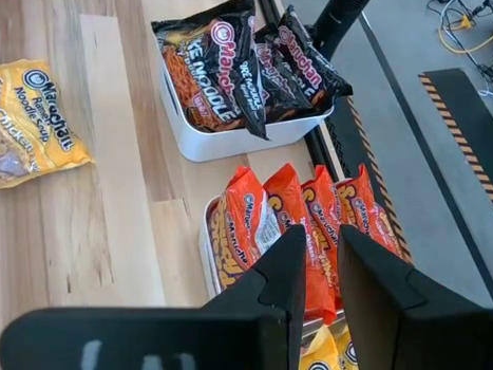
### If the orange-red packet seen at (245, 233) were moved to the other side of the yellow packet seen at (15, 143), which way would it travel in the picture, right or left?
left

### Seen from the wrist camera, if the arm fetches the yellow packet seen at (15, 143) and brings it back to the gripper's starting point, is the trip out a move to the left?
yes

### With y pointing up, when moving the mouse from the orange-red packet seen at (245, 233) to the yellow packet seen at (15, 143), is the vertical offset positive or negative?
positive

### If you pan a magnifier downward starting at the photo's top edge, which of the orange-red packet seen at (245, 233) or the Fire Noodle packet seen at (205, 41) does it pass over first?
the Fire Noodle packet

